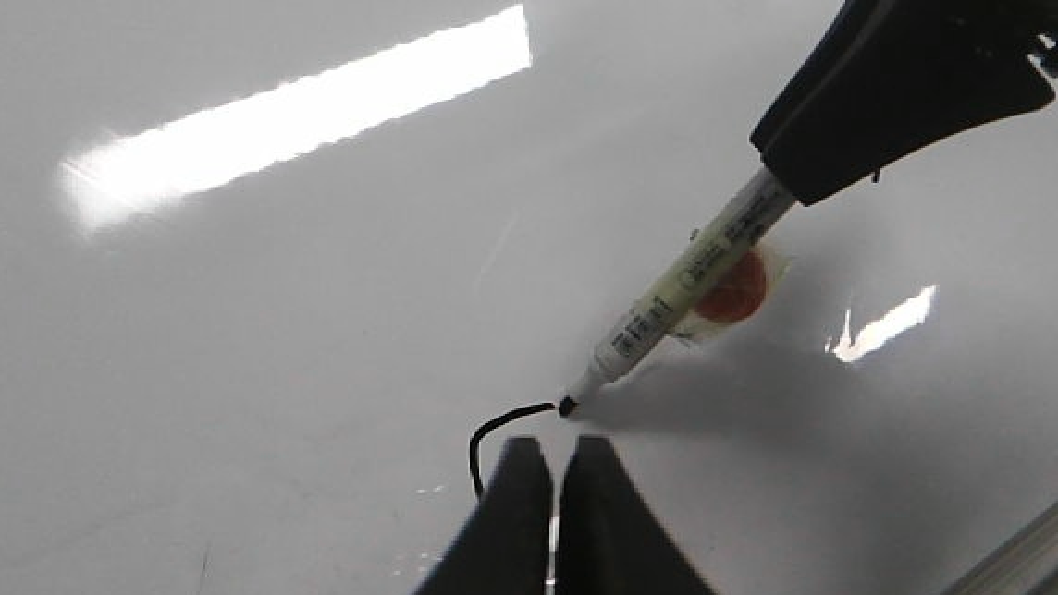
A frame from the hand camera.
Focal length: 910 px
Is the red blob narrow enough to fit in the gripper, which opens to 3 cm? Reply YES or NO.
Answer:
YES
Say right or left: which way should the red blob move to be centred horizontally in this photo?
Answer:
Left
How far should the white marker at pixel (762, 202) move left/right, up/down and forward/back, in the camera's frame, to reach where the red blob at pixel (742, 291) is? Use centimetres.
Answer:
Left 0.2 cm / down 2.7 cm / forward 1.9 cm
